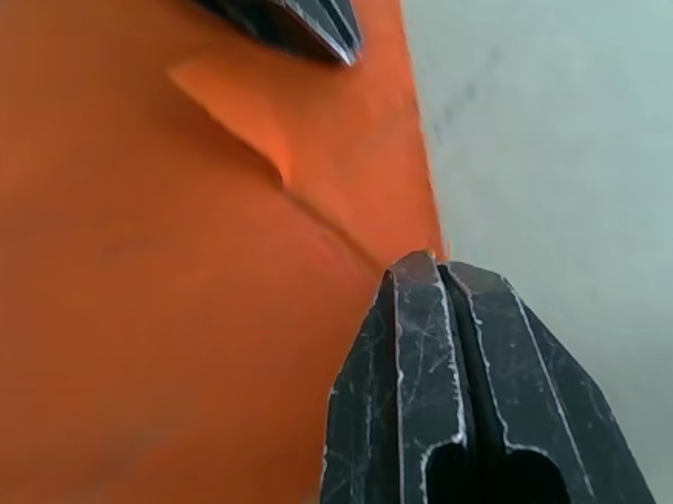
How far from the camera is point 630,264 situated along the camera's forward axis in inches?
4.21

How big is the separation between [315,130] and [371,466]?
0.075 metres

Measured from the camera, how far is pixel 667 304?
0.103 meters

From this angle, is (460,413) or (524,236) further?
(524,236)

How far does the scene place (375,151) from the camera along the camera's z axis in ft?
0.381

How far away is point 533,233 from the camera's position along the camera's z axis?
0.368 feet

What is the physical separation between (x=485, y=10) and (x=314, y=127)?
50 millimetres

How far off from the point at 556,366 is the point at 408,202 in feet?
0.167

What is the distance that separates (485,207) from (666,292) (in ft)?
0.119

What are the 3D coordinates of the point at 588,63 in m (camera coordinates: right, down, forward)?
(0.056, -0.041, 0.125)

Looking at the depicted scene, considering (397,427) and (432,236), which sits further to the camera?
(432,236)

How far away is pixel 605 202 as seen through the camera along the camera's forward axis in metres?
0.113

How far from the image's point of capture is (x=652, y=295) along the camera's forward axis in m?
0.104

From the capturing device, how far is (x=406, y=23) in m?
0.129

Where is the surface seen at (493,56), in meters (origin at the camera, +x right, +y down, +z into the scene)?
(0.034, -0.043, 0.127)

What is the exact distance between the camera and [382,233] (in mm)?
109

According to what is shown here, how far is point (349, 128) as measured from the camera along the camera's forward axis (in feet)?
0.391

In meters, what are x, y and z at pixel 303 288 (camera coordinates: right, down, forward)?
(-0.006, 0.006, 0.108)

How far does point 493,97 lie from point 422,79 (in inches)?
0.61

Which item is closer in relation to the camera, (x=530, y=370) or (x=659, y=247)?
(x=530, y=370)
